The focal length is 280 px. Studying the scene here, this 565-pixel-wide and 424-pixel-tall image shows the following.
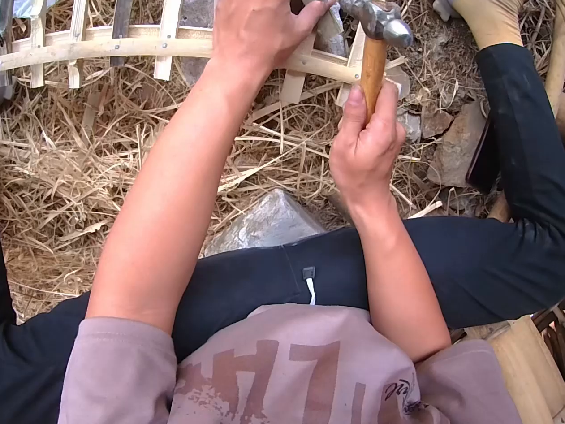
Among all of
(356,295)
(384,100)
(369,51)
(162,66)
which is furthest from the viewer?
(356,295)

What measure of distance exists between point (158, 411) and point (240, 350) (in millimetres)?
83

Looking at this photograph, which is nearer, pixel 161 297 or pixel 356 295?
pixel 161 297

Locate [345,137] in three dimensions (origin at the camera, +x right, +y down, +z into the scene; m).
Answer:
(0.059, -0.068, 0.246)

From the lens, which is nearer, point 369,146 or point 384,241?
point 369,146

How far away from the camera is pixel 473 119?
1.275ft

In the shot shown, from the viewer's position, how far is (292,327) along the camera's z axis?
219 millimetres

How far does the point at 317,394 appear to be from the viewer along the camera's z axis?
0.161 m

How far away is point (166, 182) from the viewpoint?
194mm

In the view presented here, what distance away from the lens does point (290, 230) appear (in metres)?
0.441

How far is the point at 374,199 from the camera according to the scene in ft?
0.902

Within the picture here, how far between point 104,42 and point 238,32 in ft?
0.494

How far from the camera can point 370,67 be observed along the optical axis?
0.194m

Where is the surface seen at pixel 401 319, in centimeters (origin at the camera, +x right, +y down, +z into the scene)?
(13.3, 11.6, 26.6)

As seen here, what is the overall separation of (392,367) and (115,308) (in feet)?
0.743

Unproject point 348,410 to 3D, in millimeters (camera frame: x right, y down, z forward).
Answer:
(52, 144, 158)

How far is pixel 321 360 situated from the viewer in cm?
19.5

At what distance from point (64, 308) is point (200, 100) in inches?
9.64

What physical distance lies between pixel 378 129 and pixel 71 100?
41.8cm

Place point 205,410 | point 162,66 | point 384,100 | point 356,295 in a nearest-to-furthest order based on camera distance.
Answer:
point 205,410 → point 384,100 → point 162,66 → point 356,295

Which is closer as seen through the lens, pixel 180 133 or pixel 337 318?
pixel 180 133

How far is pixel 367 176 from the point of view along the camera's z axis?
25.5 centimetres

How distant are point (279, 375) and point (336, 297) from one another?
163mm
